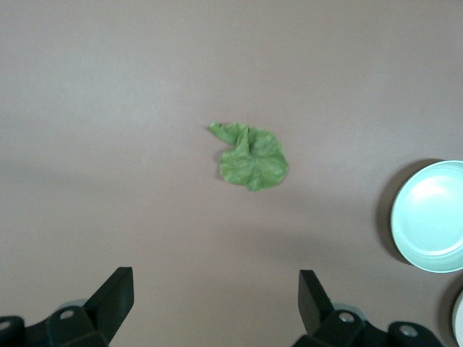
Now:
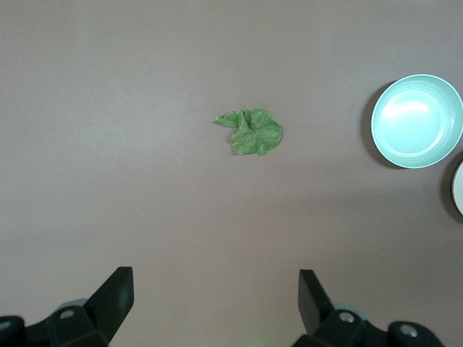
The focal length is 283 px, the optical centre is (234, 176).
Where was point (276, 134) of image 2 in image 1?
[279, 172]
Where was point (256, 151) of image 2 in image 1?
[247, 184]
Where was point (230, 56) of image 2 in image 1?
[258, 53]
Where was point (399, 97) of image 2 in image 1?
[435, 180]
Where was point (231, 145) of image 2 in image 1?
[218, 165]
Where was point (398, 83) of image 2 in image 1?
[442, 164]
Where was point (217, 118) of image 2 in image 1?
[213, 125]
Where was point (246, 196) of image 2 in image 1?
[214, 234]
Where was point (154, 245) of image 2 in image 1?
[71, 257]
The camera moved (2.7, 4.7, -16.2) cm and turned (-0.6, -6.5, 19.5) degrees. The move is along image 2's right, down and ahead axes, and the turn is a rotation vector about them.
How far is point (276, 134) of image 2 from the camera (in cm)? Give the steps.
Same point in image 1: (279, 172)
Lens distortion: small
With the camera's turn undone = (279, 172) rotated by (0.6, 6.5, -19.5) degrees = (308, 148)
Parallax in x = 308 − 276 = 32 px
Pixels from centre = 308 − 234 = 74 px
Depth = (focal length × move right − pixels from centre × move ahead) ÷ parallax = (283 × 2.7 − 74 × (-16.2)) ÷ 32 = (764.1 − (-1198.8)) ÷ 32 = 1962.9 ÷ 32 = 61.3 cm
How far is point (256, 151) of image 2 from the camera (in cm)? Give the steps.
Same point in image 1: (247, 184)
Lens distortion: small
With the camera's turn undone = (247, 184) rotated by (0.6, 6.5, -19.5) degrees = (280, 171)
Parallax in x = 280 − 256 = 24 px
Pixels from centre = 280 − 234 = 46 px
Depth = (focal length × move right − pixels from centre × move ahead) ÷ parallax = (283 × 2.7 − 46 × (-16.2)) ÷ 24 = (764.1 − (-745.2)) ÷ 24 = 1509.3 ÷ 24 = 62.9 cm
